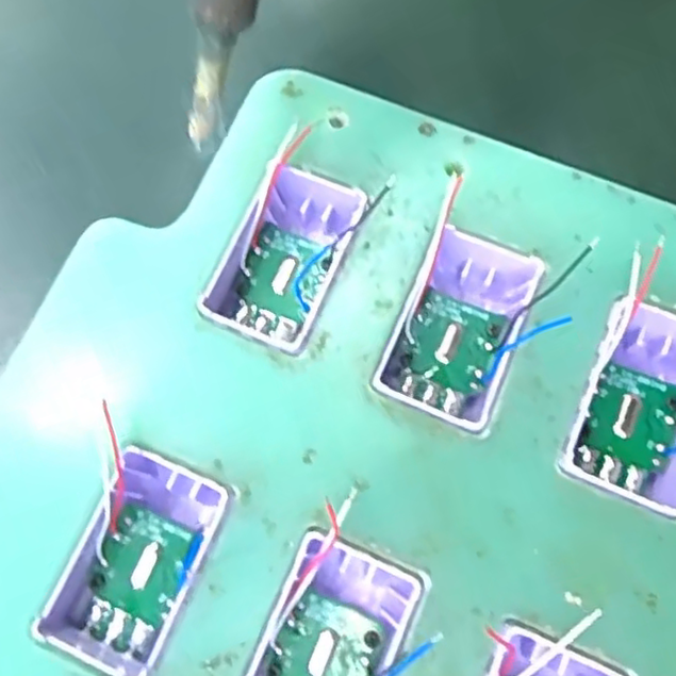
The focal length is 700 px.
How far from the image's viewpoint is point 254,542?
109 mm

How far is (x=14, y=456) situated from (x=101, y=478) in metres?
0.015

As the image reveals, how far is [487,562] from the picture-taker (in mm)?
108

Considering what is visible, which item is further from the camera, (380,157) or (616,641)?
(380,157)

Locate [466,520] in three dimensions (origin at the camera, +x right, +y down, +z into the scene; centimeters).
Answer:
(2.0, 2.8, 11.0)

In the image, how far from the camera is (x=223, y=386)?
11.5 centimetres

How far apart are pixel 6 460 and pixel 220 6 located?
0.077m

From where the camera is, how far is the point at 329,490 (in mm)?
111

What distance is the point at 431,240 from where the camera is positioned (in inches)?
4.79

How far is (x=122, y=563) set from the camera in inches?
4.55

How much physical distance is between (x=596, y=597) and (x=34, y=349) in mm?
98

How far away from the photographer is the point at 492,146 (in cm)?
12.6

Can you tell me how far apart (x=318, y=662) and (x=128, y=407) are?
0.051m

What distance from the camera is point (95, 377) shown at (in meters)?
0.116

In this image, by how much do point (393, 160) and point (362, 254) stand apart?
1.9cm

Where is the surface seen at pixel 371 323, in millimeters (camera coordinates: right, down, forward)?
(6, -3, 118)

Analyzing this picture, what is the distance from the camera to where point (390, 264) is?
0.121m

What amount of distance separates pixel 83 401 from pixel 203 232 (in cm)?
3.5

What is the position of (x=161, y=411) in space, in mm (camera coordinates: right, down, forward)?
(-29, 12, 114)

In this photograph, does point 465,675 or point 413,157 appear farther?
point 413,157

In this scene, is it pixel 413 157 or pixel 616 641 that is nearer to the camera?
pixel 616 641
